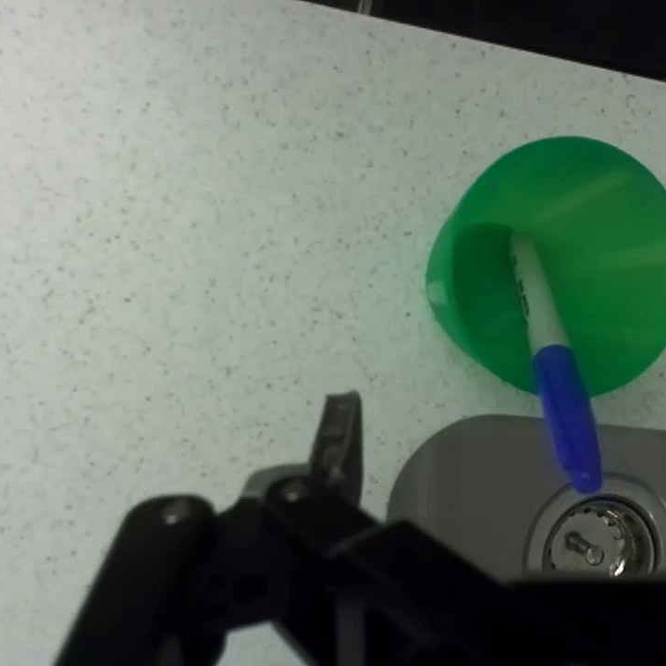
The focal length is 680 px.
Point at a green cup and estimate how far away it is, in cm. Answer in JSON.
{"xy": [570, 192], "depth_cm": 23.3}
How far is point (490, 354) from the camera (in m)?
0.217
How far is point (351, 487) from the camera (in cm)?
13.3
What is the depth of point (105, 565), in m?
0.098
